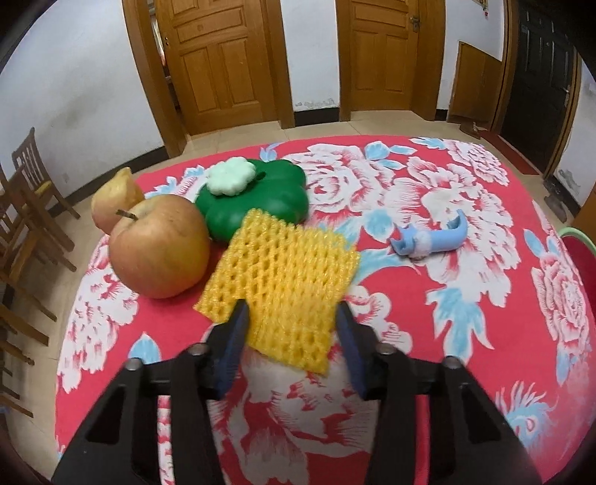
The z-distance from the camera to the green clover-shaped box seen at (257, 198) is 16 centimetres.
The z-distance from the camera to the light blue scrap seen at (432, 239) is 13 centimetres.
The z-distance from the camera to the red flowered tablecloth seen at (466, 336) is 11 centimetres.
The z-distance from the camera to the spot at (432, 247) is 13 centimetres.
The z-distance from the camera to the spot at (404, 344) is 11 centimetres.
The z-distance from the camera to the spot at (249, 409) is 10 centimetres.
